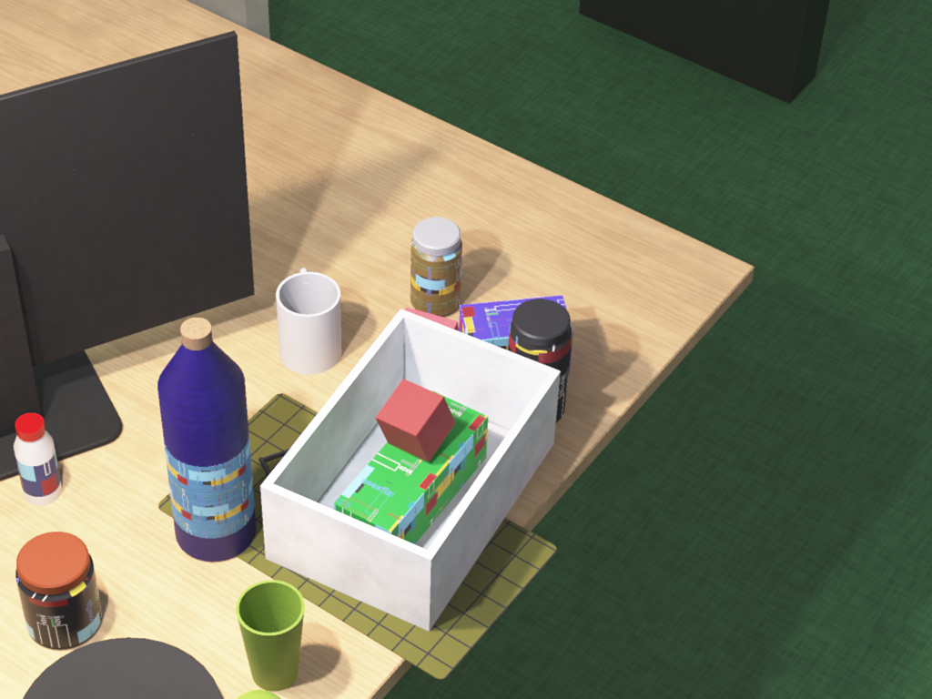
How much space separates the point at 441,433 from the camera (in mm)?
2134

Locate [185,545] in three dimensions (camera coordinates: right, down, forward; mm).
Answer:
(-301, 211, 2127)

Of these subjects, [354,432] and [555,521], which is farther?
[555,521]

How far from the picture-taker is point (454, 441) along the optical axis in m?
2.16

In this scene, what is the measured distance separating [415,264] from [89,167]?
0.45m

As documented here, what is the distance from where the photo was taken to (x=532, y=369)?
2184 mm

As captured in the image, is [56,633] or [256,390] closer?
[56,633]

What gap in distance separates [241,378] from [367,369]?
22.4 cm

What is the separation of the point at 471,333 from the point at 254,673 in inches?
19.45

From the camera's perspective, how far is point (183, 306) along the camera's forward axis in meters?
2.27

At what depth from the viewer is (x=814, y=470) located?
324.7cm

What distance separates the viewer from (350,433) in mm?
2210

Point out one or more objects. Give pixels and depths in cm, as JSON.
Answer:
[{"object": "bottle", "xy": [207, 447], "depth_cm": 199.9}]

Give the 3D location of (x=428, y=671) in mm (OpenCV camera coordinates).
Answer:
(-39, 331, 2039)

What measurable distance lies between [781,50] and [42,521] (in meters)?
2.14

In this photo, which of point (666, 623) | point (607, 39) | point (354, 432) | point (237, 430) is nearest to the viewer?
point (237, 430)

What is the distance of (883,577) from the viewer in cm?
309.5

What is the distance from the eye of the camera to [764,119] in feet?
12.74
